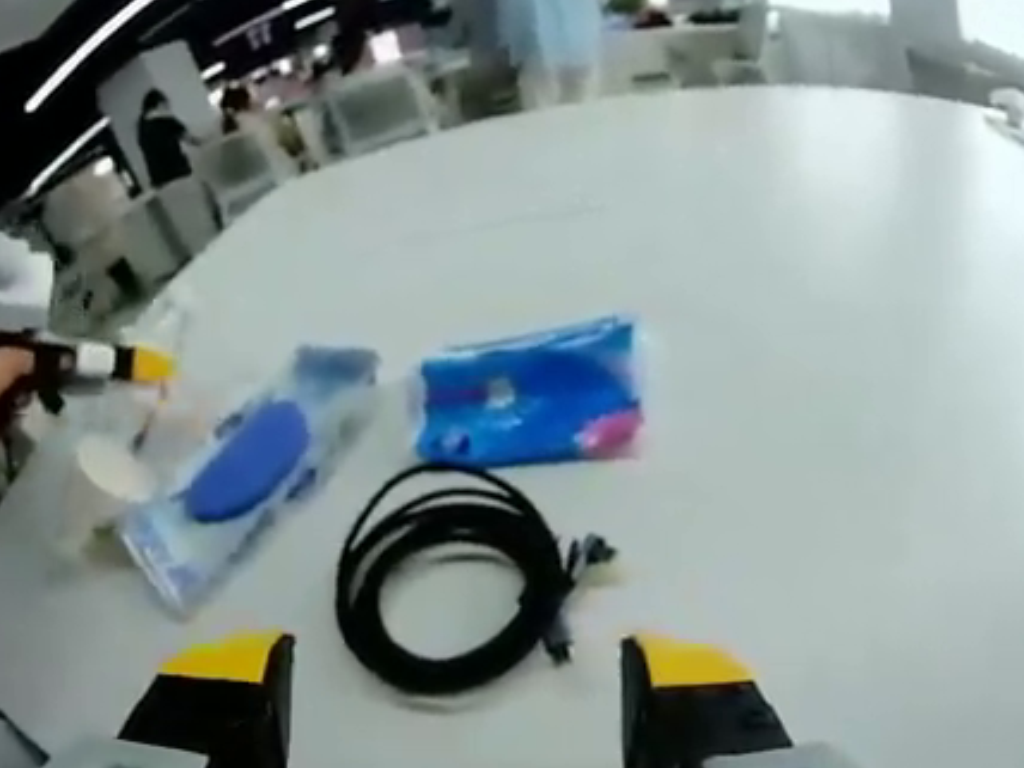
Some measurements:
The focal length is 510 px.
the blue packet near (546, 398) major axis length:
124 mm
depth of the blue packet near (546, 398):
287 mm
